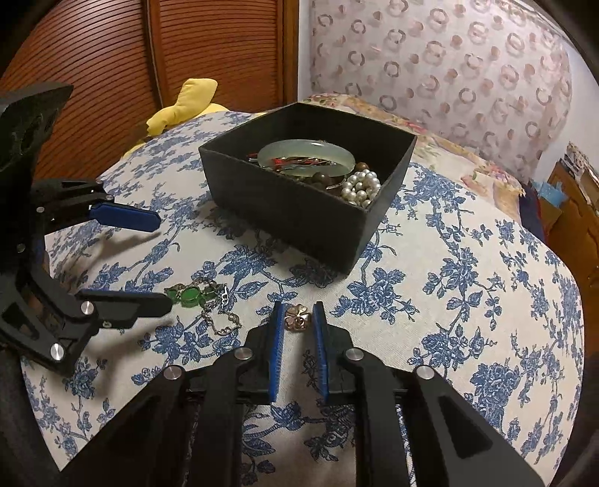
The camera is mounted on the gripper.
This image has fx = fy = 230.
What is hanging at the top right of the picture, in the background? A curtain with a ring pattern
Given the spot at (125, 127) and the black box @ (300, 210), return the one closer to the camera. black box @ (300, 210)
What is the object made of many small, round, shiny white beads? Pearl jewelry
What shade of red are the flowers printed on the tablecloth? The flowers printed on the tablecloth are blue, not red.
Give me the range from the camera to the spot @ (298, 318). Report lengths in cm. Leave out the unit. 12.7
